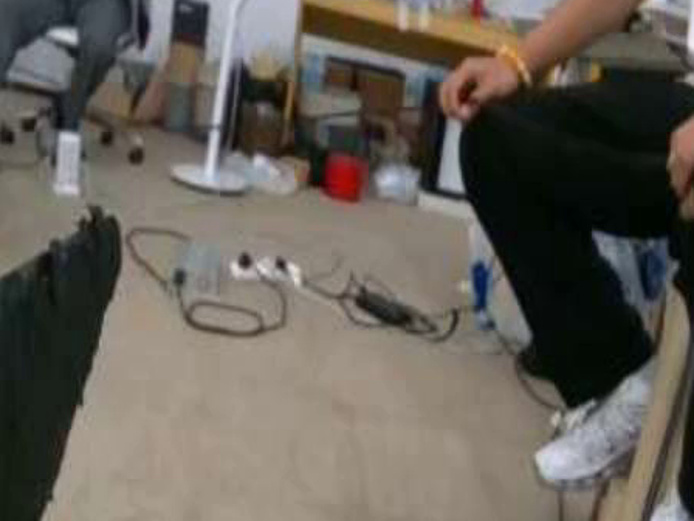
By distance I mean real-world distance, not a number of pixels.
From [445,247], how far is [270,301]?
1266 mm

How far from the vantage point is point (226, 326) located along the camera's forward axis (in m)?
1.857

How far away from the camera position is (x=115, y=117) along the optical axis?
4009 millimetres

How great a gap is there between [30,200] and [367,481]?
5.213 feet

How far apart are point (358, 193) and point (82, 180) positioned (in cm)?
134.1

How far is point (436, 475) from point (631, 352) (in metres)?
0.436

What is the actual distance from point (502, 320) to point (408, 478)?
87.8 cm

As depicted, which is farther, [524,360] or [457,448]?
[524,360]

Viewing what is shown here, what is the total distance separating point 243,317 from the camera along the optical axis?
1.948 metres

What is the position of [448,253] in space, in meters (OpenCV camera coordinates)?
(0.423, -0.025, 3.076)

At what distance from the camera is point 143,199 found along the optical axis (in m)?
2.766

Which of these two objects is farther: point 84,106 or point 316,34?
point 316,34

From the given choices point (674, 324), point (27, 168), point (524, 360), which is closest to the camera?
point (674, 324)

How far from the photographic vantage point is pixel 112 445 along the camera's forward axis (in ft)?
4.178

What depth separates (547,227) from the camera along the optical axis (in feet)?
3.667

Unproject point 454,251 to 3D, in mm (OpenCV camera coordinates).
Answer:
(453, -30, 3106)

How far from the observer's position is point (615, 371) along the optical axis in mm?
1138

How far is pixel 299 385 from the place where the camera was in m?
1.659

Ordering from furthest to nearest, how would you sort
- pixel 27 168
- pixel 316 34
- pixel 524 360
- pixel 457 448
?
pixel 316 34 → pixel 27 168 → pixel 524 360 → pixel 457 448

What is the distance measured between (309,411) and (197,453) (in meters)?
0.297

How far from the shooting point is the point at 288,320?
199.7cm

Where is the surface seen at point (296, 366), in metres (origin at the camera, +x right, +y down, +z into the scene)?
(-0.110, 0.181, 1.742)
